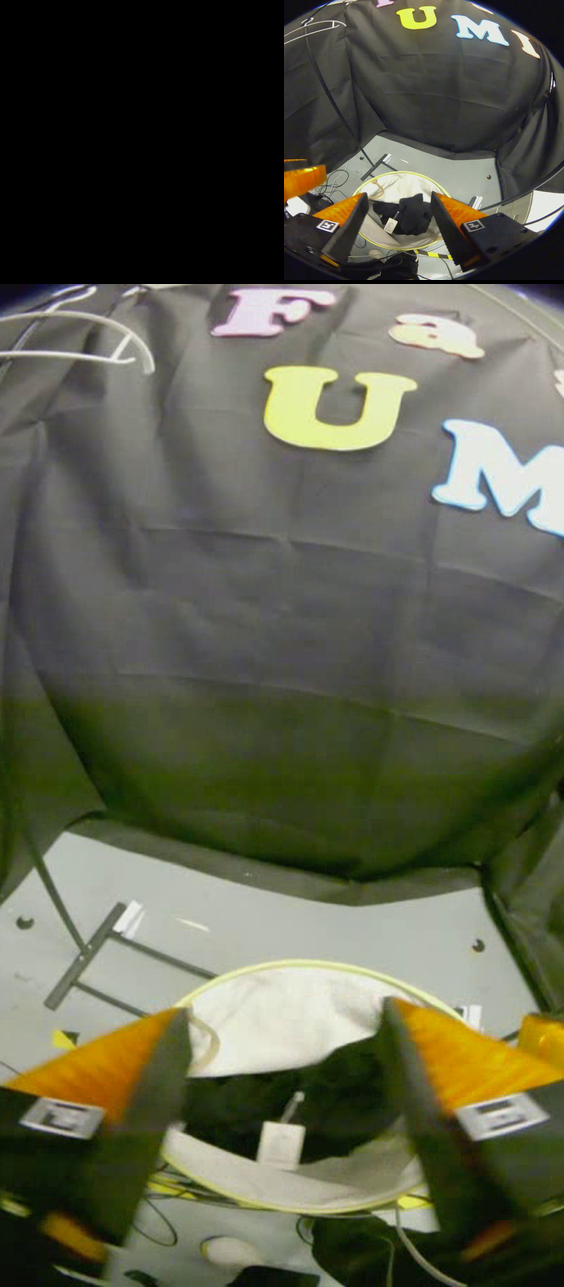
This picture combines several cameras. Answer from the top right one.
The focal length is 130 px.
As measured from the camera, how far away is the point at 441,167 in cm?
96.5

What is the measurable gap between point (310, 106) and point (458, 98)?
102.8 centimetres

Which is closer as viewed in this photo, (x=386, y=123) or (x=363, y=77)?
(x=363, y=77)

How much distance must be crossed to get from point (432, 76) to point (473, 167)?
0.847 m

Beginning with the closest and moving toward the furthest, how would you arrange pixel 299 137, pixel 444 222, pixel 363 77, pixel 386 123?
pixel 444 222 → pixel 299 137 → pixel 363 77 → pixel 386 123

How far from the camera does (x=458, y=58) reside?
61.4 centimetres

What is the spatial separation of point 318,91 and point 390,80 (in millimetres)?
551

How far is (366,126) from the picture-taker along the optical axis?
3.599 ft

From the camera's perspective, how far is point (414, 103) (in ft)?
3.036

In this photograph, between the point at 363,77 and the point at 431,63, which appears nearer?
the point at 431,63

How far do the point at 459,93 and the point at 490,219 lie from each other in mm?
845

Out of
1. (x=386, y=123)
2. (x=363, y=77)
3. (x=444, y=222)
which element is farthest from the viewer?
(x=386, y=123)

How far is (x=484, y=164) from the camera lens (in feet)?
3.305

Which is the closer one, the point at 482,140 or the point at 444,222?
the point at 444,222

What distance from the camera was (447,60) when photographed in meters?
0.641

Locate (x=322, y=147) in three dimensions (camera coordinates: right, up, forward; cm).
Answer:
(-77.8, -6.4, 73.4)

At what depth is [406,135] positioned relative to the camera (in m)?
1.165

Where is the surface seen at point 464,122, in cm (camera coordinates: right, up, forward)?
(31.3, 14.7, 91.1)

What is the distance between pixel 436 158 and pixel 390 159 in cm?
38.3

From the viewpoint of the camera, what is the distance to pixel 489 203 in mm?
729

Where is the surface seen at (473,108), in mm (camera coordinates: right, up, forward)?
(363, 245, 818)

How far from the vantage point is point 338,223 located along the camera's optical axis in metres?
0.064

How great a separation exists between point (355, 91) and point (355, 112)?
0.696ft
